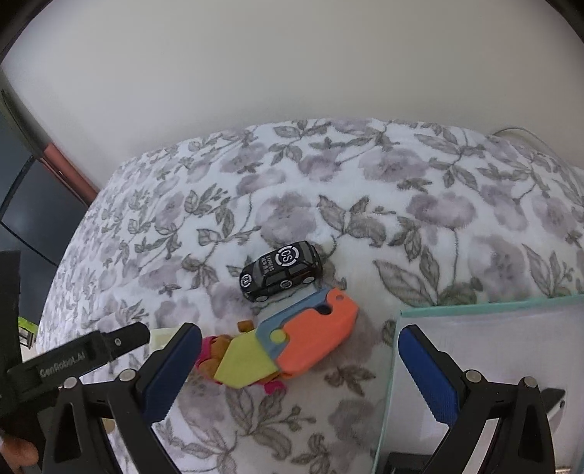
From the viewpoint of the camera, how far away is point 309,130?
320 mm

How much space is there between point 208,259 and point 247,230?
0.05 metres

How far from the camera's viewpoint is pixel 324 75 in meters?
0.29

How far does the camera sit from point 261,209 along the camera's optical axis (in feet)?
0.85

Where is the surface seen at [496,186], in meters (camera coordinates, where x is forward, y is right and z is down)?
(0.180, 0.218, -0.060)

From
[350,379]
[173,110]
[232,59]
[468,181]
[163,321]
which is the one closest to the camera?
[350,379]

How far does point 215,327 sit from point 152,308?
0.10 m

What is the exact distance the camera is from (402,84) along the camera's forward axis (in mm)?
253

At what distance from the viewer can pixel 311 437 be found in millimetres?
126

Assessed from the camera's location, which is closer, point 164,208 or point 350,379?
point 350,379

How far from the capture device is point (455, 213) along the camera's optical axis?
0.18 metres

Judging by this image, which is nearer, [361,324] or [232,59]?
[361,324]

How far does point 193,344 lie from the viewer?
9.4cm

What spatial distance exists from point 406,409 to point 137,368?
0.27m

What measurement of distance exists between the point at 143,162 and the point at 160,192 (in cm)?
24.6

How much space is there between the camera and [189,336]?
9.2 centimetres

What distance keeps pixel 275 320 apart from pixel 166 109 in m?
0.53

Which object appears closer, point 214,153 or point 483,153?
point 483,153

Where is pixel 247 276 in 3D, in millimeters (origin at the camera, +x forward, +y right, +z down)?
(200, -38, 34)

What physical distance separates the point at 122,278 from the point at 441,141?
0.48m

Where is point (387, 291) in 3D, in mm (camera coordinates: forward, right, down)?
(171, 75, 42)

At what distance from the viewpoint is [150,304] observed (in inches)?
9.38

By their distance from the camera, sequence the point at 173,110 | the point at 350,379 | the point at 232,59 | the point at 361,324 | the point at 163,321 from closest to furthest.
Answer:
the point at 350,379 < the point at 361,324 < the point at 163,321 < the point at 232,59 < the point at 173,110
